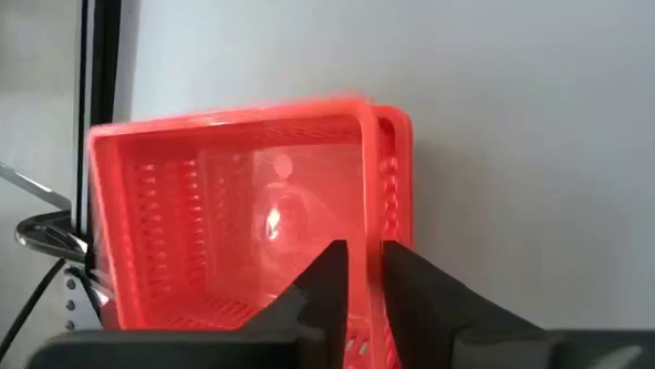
Checking: how far is the point at (314,68) from the top red basket at pixel (241,213)? Round it. -> around 0.10 m
Depth reading at the point at (314,68)? Round it. -> around 0.21 m
Report the depth value at the top red basket at pixel (241,213). Round it. -> around 0.22 m
In this picture, how far from the camera is the point at (478,165)? Round it. -> around 0.18 m
